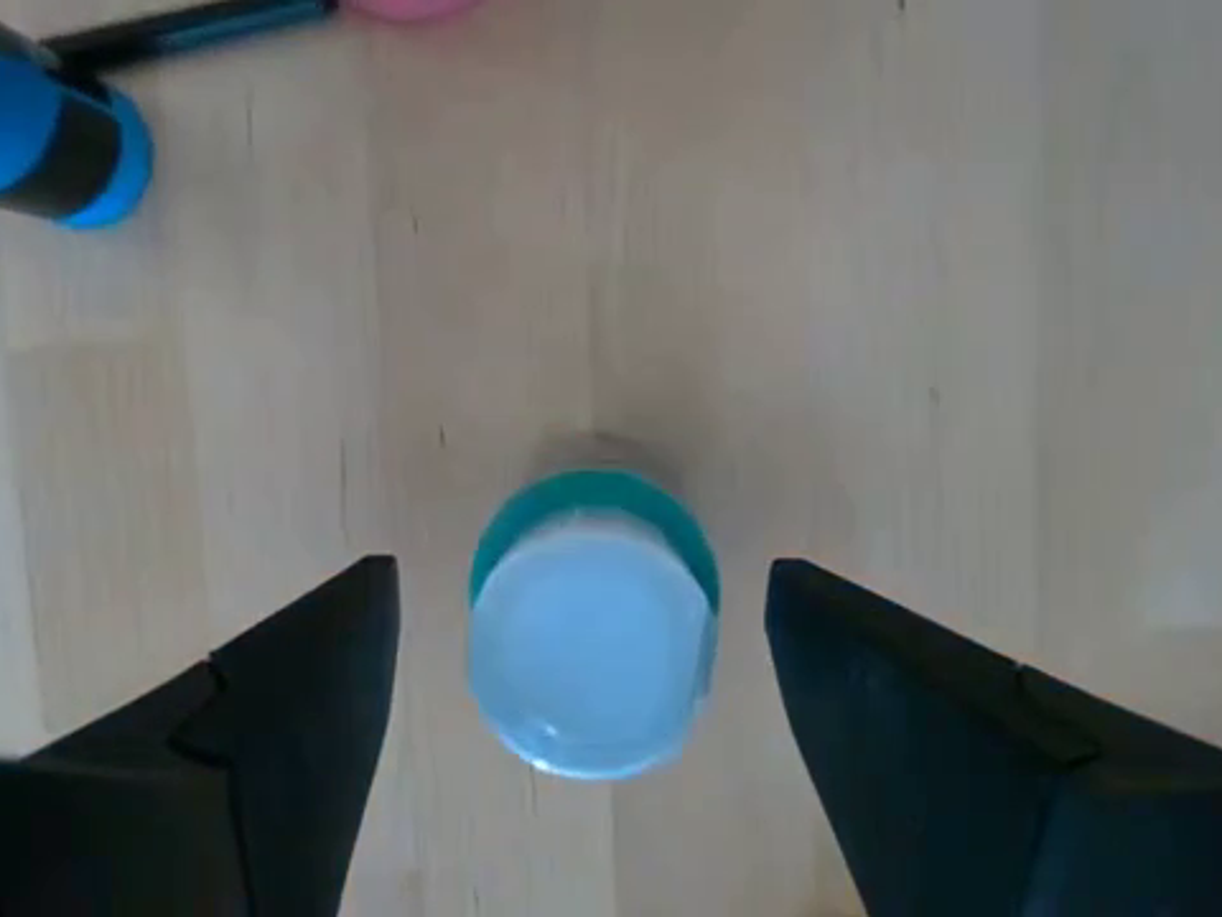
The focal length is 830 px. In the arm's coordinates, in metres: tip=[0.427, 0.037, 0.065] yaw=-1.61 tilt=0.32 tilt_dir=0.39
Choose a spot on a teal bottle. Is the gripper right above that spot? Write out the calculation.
Teal bottle: at (591, 625)
Going straight down, the gripper lands at: (595, 592)
Offset right in the image ≈ 0.001 m
Offset up in the image ≈ 0.002 m
Image right, in the arm's axes = (cos(yaw), sin(yaw)) = (cos(-1.61), sin(-1.61)) = (-0.039, -0.999)
Image up, in the arm's axes = (-sin(yaw), cos(yaw)) = (0.999, -0.039)
Move = offset right × image right + offset up × image up = 0.001 × (-0.039, -0.999) + 0.002 × (0.999, -0.039) = (0.002, -0.001) m
Goal = tip + move = (0.427, 0.037) + (0.002, -0.001) = (0.429, 0.036) m
Length of the move = √(0.002² + (-0.001)²) = 0.002 m
Lined up (within 0.02 m)? 0.002 < 0.02, so yes
